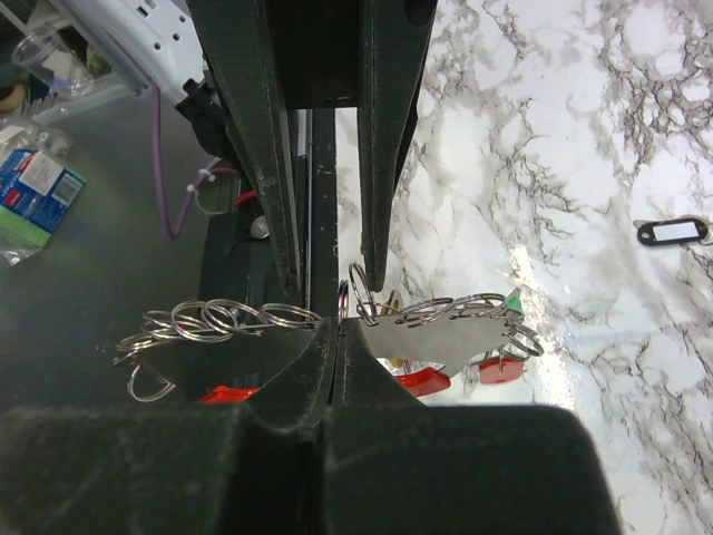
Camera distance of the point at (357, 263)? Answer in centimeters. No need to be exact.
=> Looks like 43 cm.
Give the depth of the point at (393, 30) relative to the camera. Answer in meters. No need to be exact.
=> It's roughly 0.11 m from the lens.
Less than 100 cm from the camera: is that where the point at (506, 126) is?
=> Yes
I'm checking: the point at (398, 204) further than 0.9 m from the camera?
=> No
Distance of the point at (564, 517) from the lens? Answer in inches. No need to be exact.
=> Estimated at 1 in.
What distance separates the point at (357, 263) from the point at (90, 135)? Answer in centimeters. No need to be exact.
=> About 56 cm.
